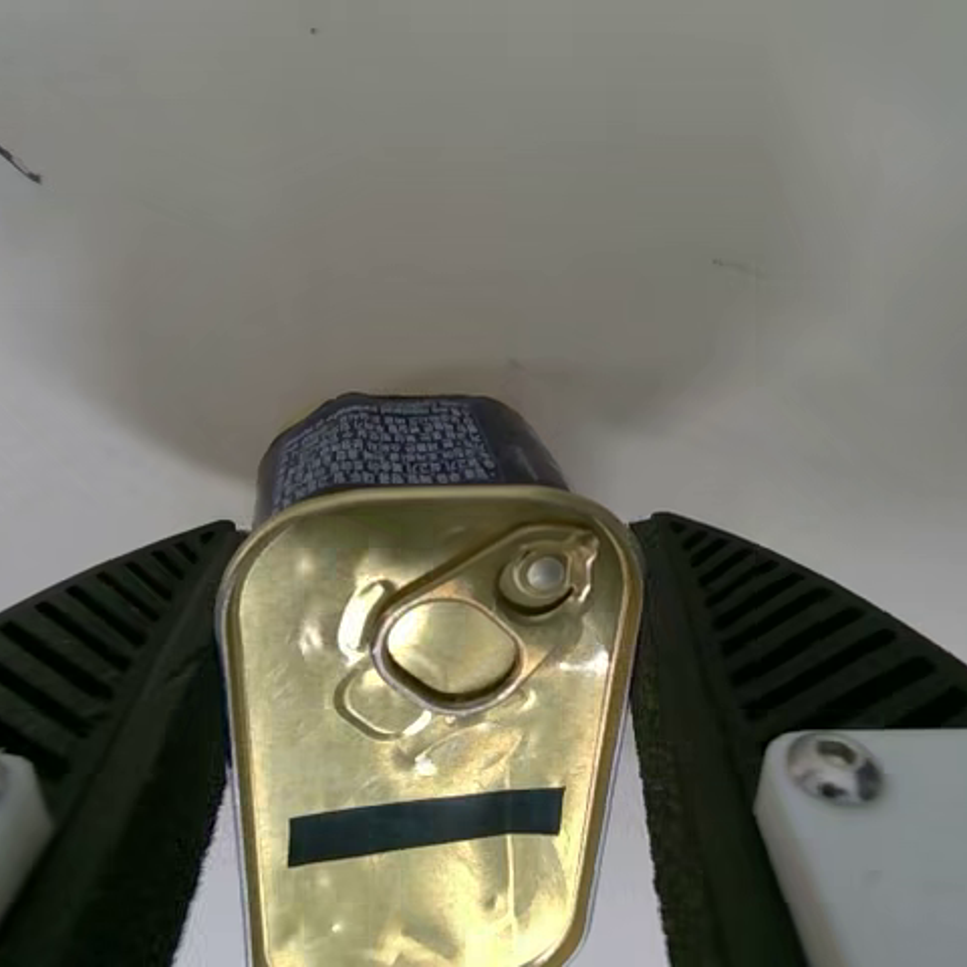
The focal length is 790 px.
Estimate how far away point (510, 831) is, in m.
0.115
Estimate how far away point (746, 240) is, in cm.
14.8
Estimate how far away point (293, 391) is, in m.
0.144
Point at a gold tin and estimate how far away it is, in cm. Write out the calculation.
Pixel: (428, 643)
Edge pixels: (232, 726), (619, 726)
Size in pixels = 619 - 232 = 387 px
Physical size ≈ 5.4 cm
Distance from the camera = focal length · physical size / size in pixels = 790 · 5.4 / 387 = 11.0 cm
